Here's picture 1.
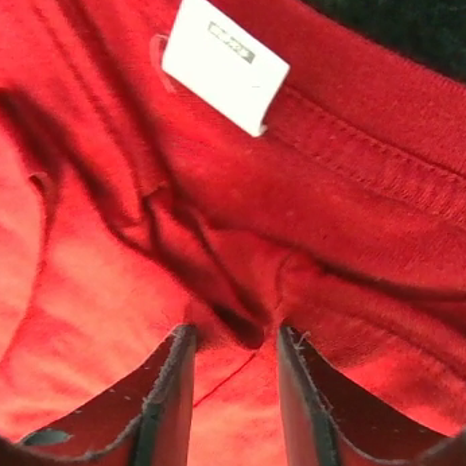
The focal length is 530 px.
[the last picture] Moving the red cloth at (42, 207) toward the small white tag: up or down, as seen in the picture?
up
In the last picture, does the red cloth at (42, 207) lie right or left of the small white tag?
left
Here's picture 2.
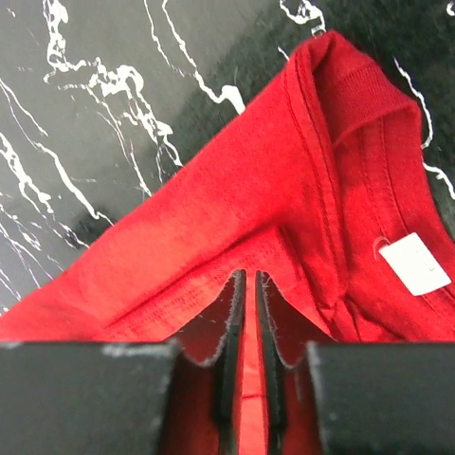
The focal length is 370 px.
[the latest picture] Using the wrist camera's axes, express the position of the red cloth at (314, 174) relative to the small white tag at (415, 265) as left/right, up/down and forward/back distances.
4.5 cm to the left, then 4.0 cm up, then 0.1 cm back
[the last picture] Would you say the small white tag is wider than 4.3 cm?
no
